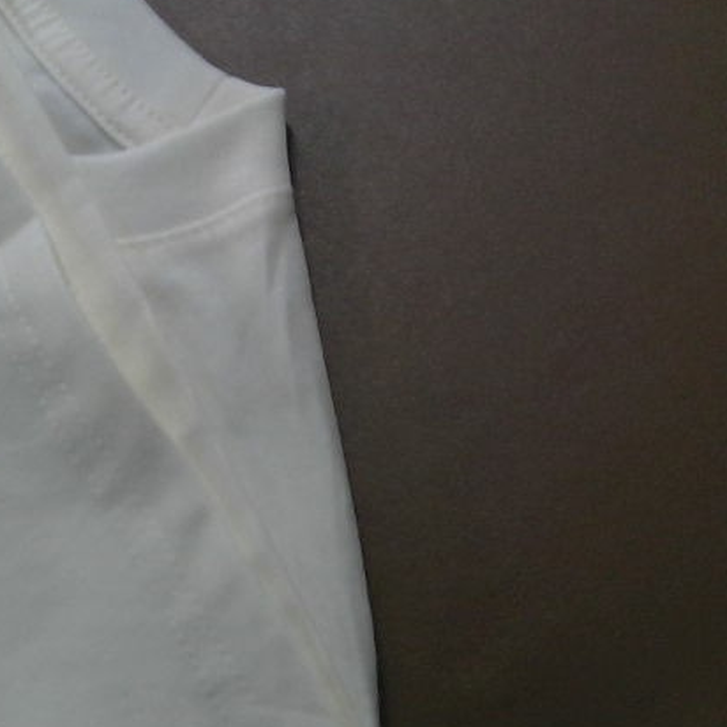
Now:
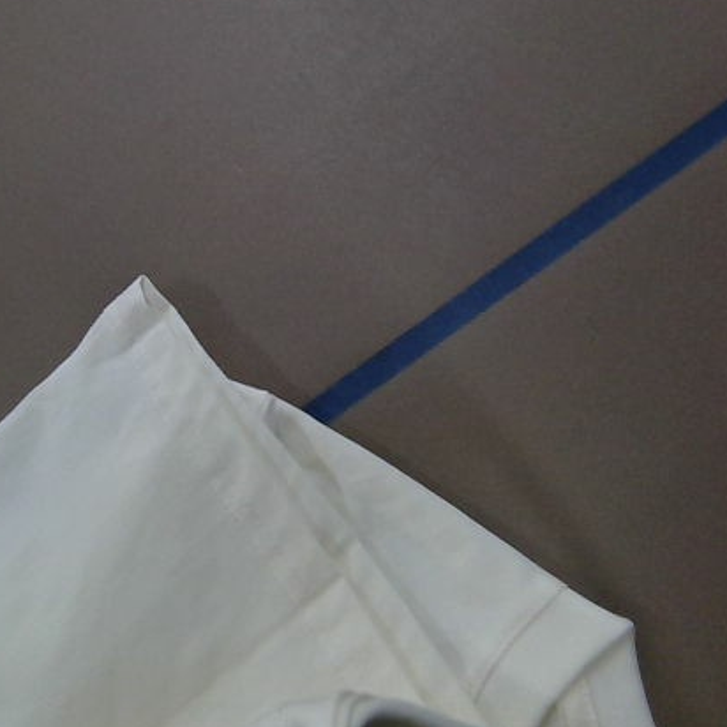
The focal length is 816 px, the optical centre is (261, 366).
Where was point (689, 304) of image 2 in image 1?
out of view
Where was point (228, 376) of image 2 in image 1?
out of view
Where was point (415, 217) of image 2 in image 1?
out of view
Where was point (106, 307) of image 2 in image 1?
out of view
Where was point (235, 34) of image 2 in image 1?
out of view
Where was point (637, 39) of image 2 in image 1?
out of view
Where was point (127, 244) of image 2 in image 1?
out of view
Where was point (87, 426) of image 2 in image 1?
out of view
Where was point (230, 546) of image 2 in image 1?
out of view
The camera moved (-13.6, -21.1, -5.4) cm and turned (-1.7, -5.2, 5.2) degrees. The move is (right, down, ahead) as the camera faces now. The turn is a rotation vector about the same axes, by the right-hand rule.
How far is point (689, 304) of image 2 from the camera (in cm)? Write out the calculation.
Same point in image 1: out of view, so can't triangulate
Depth ≈ 25.9 cm
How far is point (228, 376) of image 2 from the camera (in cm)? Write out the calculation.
Same point in image 1: out of view, so can't triangulate
Depth ≈ 28.7 cm
